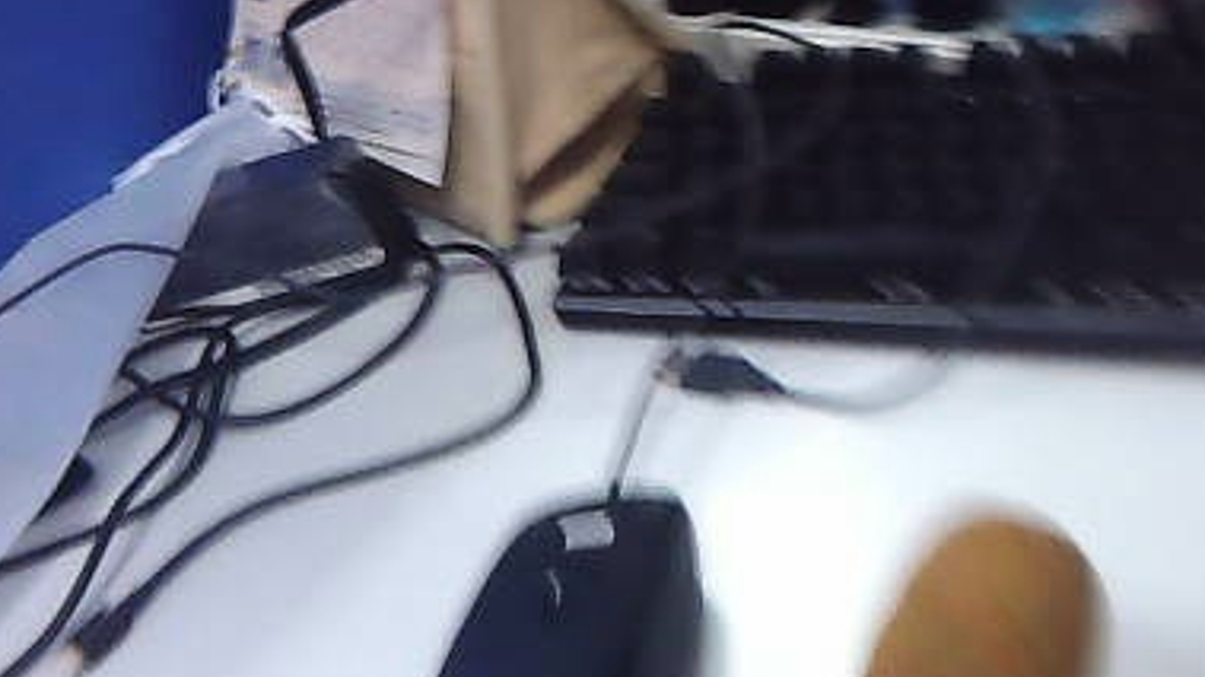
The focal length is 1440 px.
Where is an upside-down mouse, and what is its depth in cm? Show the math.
Pixel: (564, 643)
Edge pixels: (449, 648), (697, 648)
Apparent size = 697 - 449 = 248 px
True size: about 6.2 cm
Distance from the camera = focal length * true size / apparent size = 1440 * 6.2 / 248 = 36.0 cm
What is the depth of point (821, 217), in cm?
48.1
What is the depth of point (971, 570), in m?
0.325
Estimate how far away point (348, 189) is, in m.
0.561
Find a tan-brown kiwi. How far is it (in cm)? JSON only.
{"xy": [984, 656], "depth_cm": 30.9}
